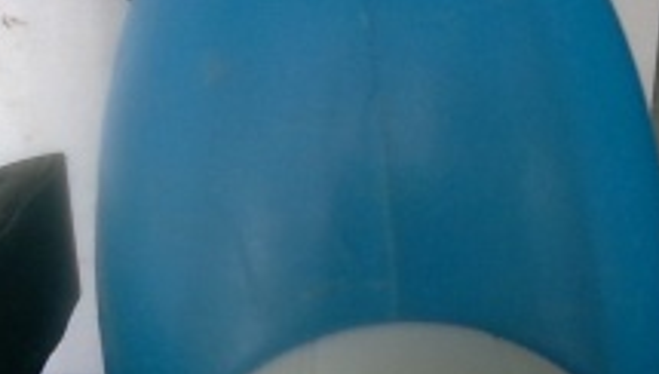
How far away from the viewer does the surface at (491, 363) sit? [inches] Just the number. 2.3
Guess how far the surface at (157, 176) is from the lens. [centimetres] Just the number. 6.9
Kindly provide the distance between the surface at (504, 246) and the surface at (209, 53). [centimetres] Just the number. 3.5
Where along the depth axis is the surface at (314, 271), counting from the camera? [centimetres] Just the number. 6.4
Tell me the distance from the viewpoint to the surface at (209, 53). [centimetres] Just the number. 6.9
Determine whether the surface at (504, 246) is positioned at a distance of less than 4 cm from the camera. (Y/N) N
